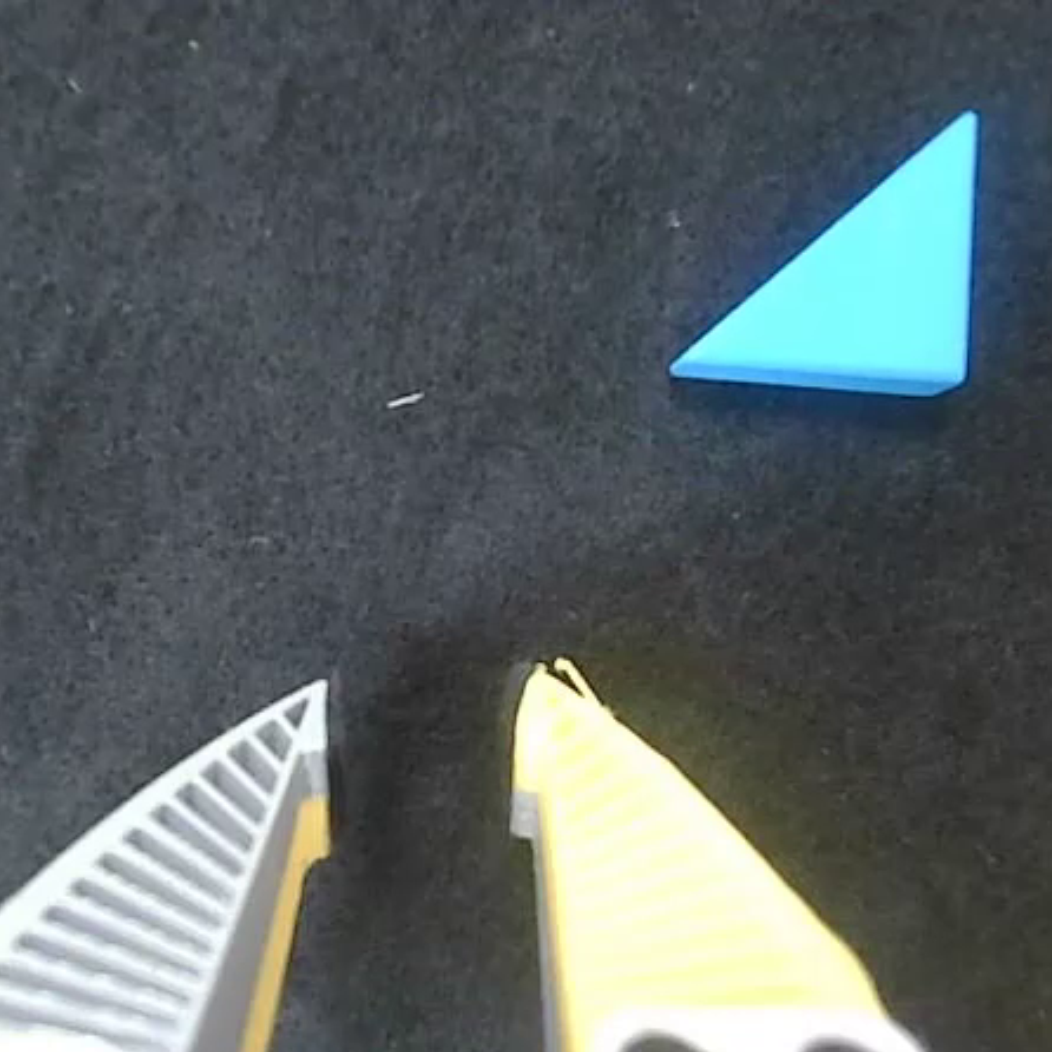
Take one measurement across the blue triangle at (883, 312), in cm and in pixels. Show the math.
Real size ≈ 2.4 cm
Opposite edges: (818, 237), (951, 390)
Size in pixels = √((951 − 818)² + (390 − 237)²) = 203 px
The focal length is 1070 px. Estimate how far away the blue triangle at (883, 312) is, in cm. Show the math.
Depth = focal length × real size ÷ size in pixels = 1070 × 2.4 ÷ 203 = 12.7 cm
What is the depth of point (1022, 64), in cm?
13.6
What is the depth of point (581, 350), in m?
0.134
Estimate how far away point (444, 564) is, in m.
0.134
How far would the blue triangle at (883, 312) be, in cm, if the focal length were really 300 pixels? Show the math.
Depth = focal length × real size ÷ size in pixels = 300 × 2.4 ÷ 203 = 3.5 cm
